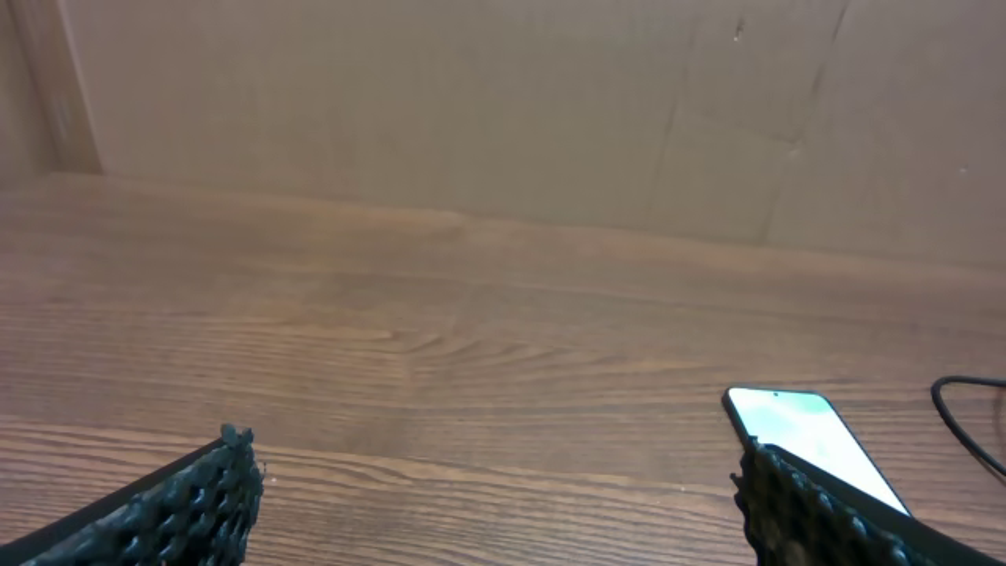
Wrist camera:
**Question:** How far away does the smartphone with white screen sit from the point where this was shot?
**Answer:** 34.1 centimetres

